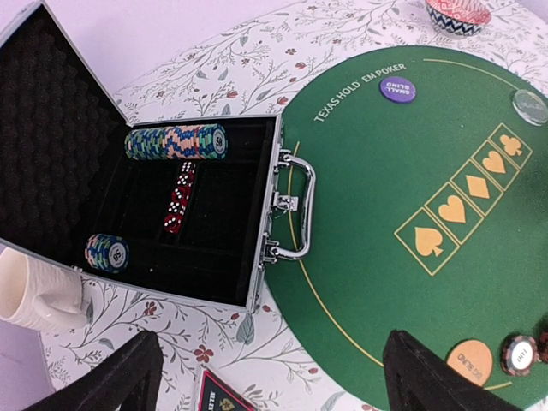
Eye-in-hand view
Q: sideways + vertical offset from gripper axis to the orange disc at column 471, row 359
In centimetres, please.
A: It's 17.7 centimetres right and 12.2 centimetres down in the gripper's frame.
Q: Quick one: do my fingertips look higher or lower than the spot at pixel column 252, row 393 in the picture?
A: The fingertips are higher in the picture.
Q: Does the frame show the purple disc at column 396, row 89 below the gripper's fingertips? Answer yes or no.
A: No.
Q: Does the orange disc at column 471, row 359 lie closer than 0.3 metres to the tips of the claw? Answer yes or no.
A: yes
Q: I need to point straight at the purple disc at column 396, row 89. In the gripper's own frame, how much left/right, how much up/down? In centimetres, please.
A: It's 15.7 centimetres right and 7.4 centimetres up.
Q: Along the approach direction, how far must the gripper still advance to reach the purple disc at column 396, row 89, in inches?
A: Roughly 11.6 inches.
